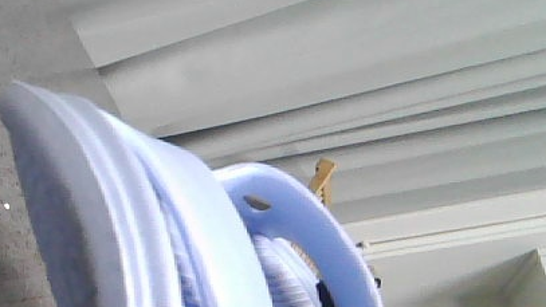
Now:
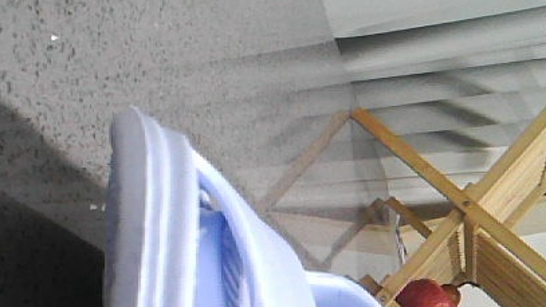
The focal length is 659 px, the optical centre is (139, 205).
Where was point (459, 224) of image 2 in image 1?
hidden
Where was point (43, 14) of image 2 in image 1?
out of view
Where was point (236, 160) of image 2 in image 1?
[17, 211]
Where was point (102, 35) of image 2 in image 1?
out of view
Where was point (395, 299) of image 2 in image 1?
out of view
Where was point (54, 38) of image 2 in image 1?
out of view
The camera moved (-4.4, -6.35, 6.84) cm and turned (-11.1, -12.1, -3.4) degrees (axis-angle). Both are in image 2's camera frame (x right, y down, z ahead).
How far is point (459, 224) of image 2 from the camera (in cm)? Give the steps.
In image 1: hidden, so can't triangulate
Depth ≈ 83.2 cm
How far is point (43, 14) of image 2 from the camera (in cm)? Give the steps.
In image 1: out of view, so can't triangulate
Depth ≈ 21.9 cm
